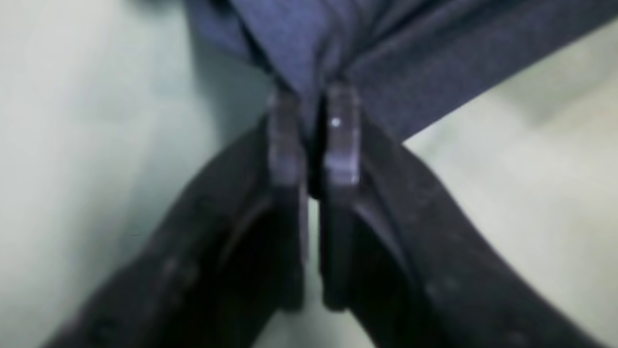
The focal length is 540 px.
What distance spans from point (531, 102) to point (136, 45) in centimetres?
15.1

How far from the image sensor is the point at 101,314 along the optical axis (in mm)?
65

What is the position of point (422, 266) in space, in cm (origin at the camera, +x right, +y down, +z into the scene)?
(1.5, 1.2, 7.0)

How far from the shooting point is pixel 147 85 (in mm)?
191

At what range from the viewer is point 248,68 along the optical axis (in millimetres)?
196

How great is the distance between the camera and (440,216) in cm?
7.8

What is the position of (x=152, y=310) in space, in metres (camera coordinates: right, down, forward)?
(-0.019, 0.016, 0.066)

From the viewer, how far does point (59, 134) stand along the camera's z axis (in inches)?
7.34

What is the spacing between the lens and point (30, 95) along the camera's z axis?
18.6 centimetres

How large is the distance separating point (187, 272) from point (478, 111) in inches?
6.38

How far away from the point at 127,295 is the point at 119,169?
0.423ft

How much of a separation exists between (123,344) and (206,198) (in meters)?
0.028

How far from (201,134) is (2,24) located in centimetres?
7.8

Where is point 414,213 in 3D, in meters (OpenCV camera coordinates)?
(0.015, 0.006, 0.079)

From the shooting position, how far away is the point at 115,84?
19.0 centimetres

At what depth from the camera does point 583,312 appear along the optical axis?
207 mm

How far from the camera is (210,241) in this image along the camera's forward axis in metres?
0.077
